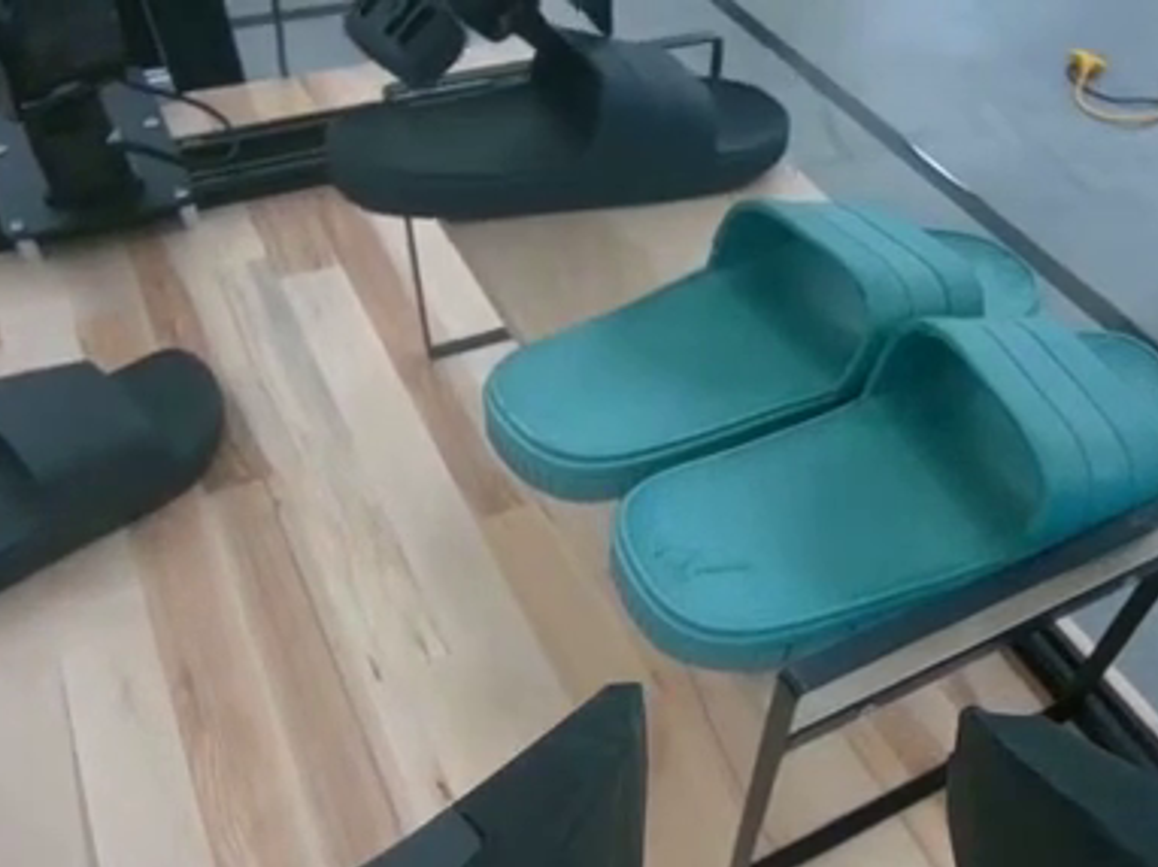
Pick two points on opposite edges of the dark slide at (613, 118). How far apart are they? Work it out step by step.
True size ≈ 23.6 cm
Edges: (327, 145), (774, 103)
Size in pixels = √((774 − 327)² + (145 − 103)²) = 449 px
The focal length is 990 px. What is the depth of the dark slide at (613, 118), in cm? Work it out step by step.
Distance = focal length × true size ÷ size in pixels = 990 × 23.6 ÷ 449 = 52.0 cm
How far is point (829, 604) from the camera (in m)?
0.333
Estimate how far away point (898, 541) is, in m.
0.355
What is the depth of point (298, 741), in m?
0.473
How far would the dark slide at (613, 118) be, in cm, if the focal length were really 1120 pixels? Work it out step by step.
Distance = focal length × true size ÷ size in pixels = 1120 × 23.6 ÷ 449 = 58.9 cm
